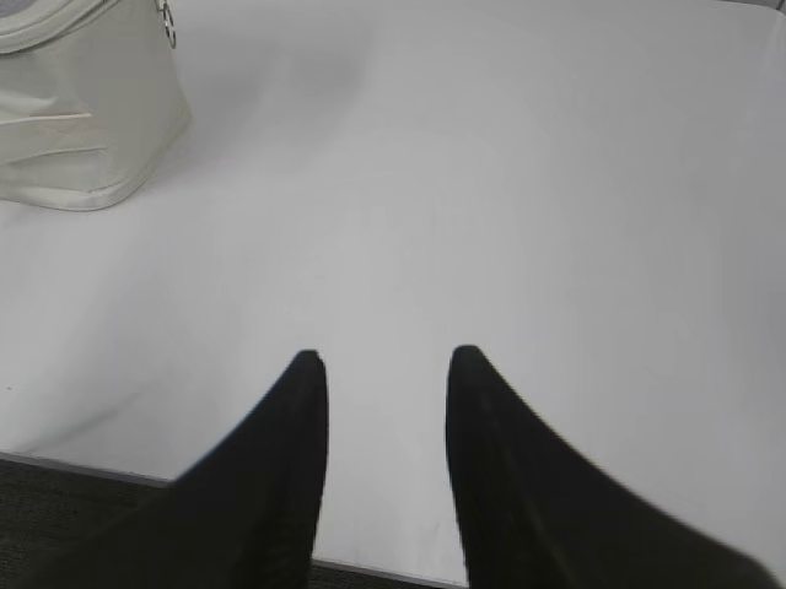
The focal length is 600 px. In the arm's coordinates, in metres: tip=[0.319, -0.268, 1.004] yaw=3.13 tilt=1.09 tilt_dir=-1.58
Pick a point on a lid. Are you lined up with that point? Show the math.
Lid: at (31, 23)
Spot straight below the gripper: below the image
Error right in the image ≈ -0.173 m
Error up in the image ≈ 0.230 m
Image right, in the arm's axes = (cos(yaw), sin(yaw)) = (cos(3.13), sin(3.13)) = (-1.000, 0.012)
Image up, in the arm's axes = (-sin(yaw), cos(yaw)) = (-0.012, -1.000)
Move = error right · image right + error up · image up = -0.173 · (-1.000, 0.012) + 0.230 · (-0.012, -1.000) = (0.170, -0.232) m
Goal = tip + move = (0.319, -0.268) + (0.170, -0.232) = (0.489, -0.500) m
Length of the move = √(0.170² + (-0.232)²) = 0.288 m
Lined up (within 0.02 m)? 0.288 ≥ 0.02, so no
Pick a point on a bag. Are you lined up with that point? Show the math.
Bag: at (93, 107)
Spot straight below the gripper: below the image
Error right in the image ≈ -0.168 m
Error up in the image ≈ 0.243 m
Image right, in the arm's axes = (cos(yaw), sin(yaw)) = (cos(3.13), sin(3.13)) = (-1.000, 0.012)
Image up, in the arm's axes = (-sin(yaw), cos(yaw)) = (-0.012, -1.000)
Move = error right · image right + error up · image up = -0.168 · (-1.000, 0.012) + 0.243 · (-0.012, -1.000) = (0.165, -0.245) m
Goal = tip + move = (0.319, -0.268) + (0.165, -0.245) = (0.484, -0.513) m
Length of the move = √(0.165² + (-0.245)²) = 0.295 m
Lined up (within 0.02 m)? 0.295 ≥ 0.02, so no
